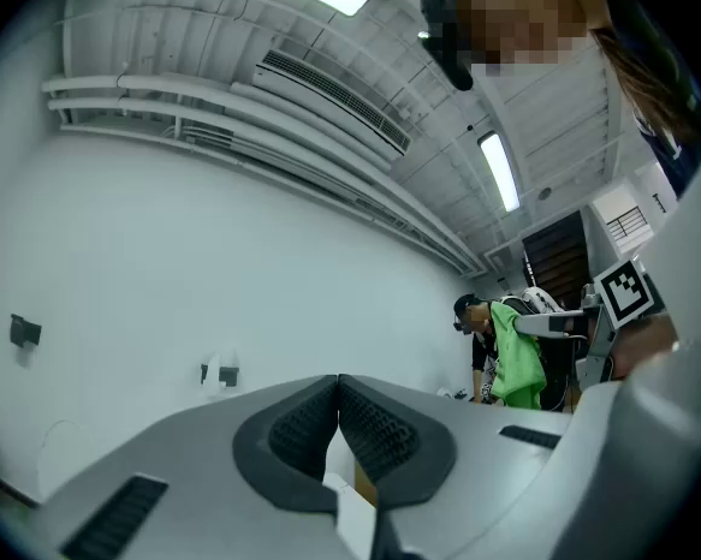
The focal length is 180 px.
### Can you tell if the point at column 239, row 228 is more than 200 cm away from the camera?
nope

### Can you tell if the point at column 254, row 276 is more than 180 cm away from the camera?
nope

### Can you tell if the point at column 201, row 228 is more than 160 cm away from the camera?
nope

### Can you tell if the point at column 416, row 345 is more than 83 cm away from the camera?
yep

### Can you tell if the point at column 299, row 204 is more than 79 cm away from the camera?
yep

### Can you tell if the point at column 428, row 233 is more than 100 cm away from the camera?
yep

